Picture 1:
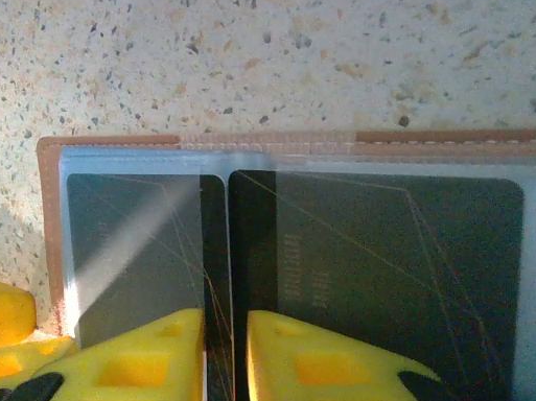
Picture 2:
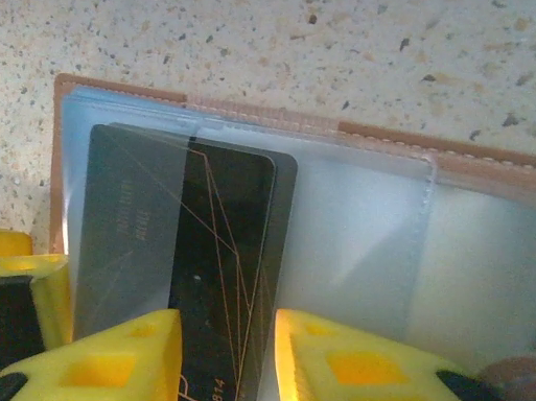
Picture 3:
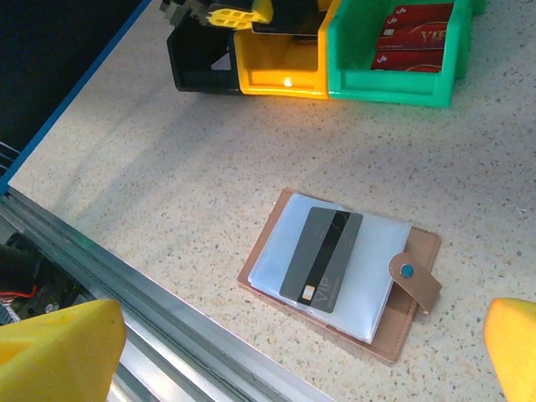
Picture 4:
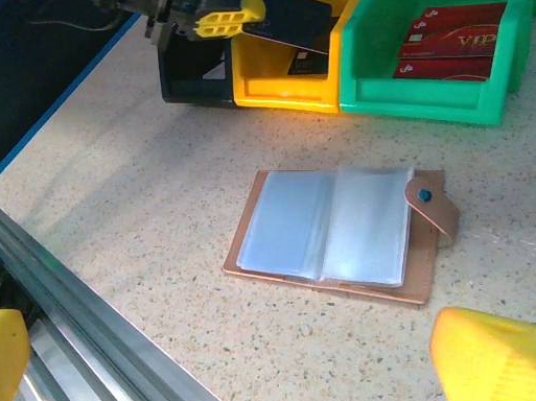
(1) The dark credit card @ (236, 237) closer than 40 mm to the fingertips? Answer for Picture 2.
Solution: yes
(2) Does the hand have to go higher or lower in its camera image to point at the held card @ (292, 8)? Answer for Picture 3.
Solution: I'd say up.
